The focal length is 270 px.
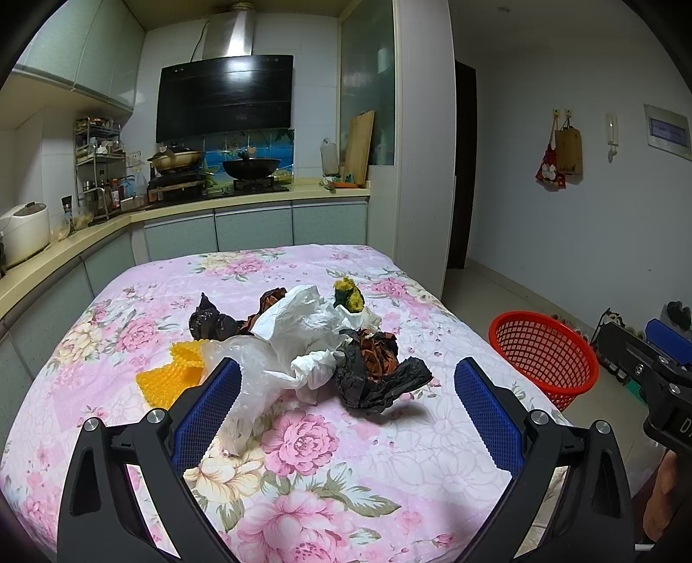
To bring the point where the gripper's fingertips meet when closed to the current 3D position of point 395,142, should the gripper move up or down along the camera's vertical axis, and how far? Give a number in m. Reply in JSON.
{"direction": "up", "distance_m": 0.628}

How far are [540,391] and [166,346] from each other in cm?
45.8

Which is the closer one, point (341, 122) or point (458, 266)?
point (341, 122)

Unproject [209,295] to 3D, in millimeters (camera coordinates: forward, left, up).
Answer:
(411, 230, -13)

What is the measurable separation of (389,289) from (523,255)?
6.585 feet

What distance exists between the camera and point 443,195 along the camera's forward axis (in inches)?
43.49

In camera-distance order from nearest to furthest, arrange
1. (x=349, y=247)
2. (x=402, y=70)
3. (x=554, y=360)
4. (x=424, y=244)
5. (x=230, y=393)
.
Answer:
1. (x=230, y=393)
2. (x=554, y=360)
3. (x=349, y=247)
4. (x=402, y=70)
5. (x=424, y=244)

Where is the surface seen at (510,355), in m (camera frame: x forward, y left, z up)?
(0.426, -0.312, -0.128)

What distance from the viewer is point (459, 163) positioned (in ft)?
6.694

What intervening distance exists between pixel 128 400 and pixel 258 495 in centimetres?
18.1

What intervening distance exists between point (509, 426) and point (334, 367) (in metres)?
0.177

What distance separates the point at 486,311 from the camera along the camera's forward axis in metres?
1.705

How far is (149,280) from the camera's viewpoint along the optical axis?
0.441 m

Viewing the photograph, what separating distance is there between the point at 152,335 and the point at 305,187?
125.6cm

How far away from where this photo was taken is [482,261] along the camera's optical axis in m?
2.319

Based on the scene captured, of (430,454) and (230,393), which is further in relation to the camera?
(430,454)

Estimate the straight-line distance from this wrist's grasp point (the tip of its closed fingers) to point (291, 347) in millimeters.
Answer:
98

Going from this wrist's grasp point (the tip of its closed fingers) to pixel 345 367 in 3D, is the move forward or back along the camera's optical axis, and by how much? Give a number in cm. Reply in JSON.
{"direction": "forward", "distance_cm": 8.7}

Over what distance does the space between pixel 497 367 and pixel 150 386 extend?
1.202ft

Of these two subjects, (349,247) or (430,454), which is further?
(349,247)

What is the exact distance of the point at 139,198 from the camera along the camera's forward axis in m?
1.091

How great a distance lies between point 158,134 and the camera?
1088mm

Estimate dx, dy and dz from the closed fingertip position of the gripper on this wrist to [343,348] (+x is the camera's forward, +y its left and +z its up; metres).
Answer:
(0.097, 0.002, -0.018)

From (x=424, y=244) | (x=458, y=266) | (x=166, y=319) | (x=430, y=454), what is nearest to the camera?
(x=430, y=454)

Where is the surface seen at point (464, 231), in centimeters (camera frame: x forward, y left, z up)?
(235.5, -114.5, 54.7)

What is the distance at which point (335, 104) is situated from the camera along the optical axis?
4.895ft

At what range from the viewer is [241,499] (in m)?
0.132
